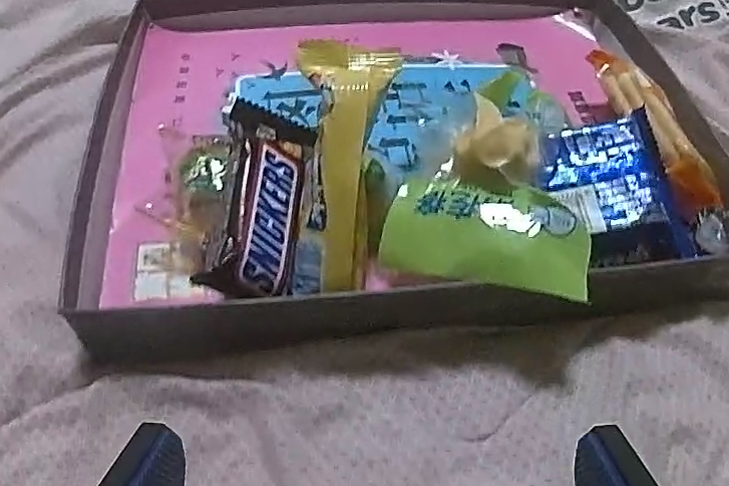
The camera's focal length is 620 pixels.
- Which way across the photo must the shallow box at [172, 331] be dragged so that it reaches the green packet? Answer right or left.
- Right
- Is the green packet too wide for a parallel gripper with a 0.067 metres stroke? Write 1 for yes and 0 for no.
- 0
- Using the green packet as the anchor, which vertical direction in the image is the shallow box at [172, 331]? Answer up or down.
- Down
